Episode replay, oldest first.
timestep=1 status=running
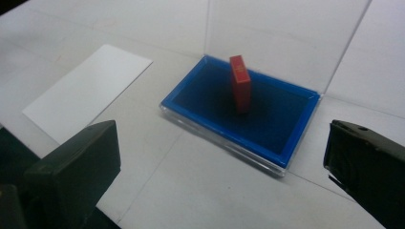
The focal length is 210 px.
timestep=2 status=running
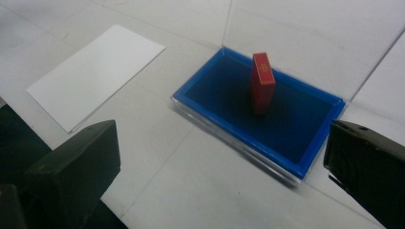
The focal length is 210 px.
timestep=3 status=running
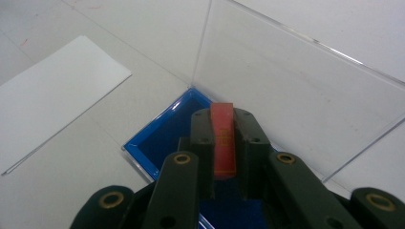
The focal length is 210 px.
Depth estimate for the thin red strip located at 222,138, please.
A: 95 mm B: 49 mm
A: 95 mm

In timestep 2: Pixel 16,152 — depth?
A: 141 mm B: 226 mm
B: 226 mm

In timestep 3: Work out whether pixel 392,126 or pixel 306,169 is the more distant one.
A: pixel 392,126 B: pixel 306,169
A: pixel 392,126

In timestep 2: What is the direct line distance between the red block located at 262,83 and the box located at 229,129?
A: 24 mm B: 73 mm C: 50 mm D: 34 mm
C: 50 mm

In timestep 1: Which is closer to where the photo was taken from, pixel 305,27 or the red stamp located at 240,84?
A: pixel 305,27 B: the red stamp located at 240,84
B: the red stamp located at 240,84

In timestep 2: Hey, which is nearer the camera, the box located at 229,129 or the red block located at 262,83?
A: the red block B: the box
A: the red block

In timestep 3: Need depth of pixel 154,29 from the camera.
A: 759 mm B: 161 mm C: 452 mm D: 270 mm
D: 270 mm

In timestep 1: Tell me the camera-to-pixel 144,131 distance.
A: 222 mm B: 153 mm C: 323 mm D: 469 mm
A: 222 mm

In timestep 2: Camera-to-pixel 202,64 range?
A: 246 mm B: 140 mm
A: 246 mm

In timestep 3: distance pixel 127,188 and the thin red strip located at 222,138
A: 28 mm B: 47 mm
B: 47 mm

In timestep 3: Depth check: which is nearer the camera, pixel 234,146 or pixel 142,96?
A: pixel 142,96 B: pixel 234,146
B: pixel 234,146

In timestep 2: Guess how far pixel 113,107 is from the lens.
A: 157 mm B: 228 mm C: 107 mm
B: 228 mm

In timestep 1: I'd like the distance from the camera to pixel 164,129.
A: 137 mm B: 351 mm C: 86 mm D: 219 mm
D: 219 mm

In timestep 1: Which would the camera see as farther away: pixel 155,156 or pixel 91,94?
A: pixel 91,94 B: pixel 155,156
A: pixel 91,94

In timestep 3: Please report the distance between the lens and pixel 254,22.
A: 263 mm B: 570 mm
A: 263 mm

